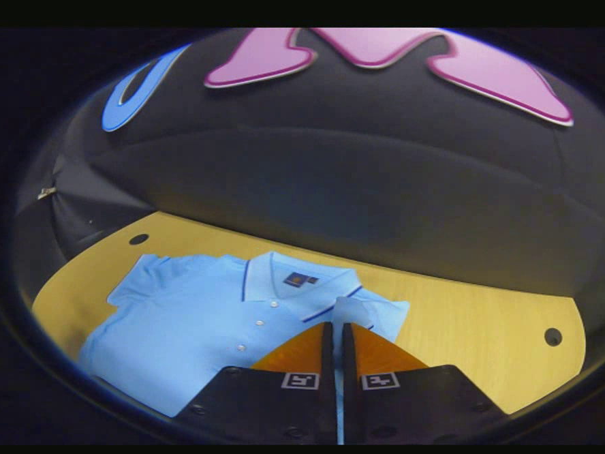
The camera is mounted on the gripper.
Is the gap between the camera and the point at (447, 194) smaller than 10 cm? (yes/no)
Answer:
No.
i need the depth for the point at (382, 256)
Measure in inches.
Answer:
Somewhere near 12.8 in.
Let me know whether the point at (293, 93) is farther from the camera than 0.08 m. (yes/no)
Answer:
Yes.
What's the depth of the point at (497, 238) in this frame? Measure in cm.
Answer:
21.0 cm, roughly.
